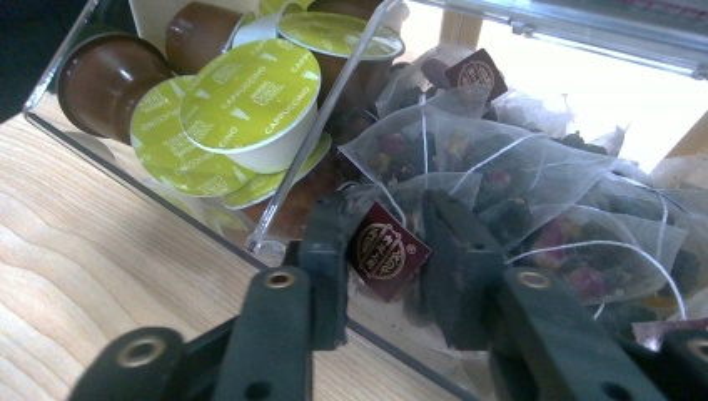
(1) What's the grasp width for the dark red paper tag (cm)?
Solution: The dark red paper tag: about 1.7cm.
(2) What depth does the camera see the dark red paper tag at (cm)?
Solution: It's roughly 8.7cm from the lens.
